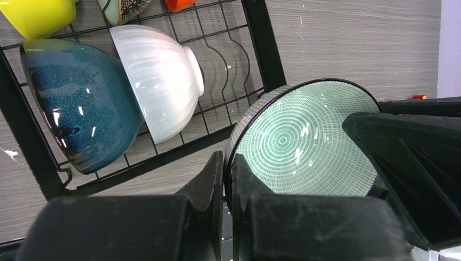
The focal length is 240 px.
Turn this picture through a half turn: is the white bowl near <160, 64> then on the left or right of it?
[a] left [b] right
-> b
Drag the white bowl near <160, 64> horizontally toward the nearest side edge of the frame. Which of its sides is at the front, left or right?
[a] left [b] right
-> a
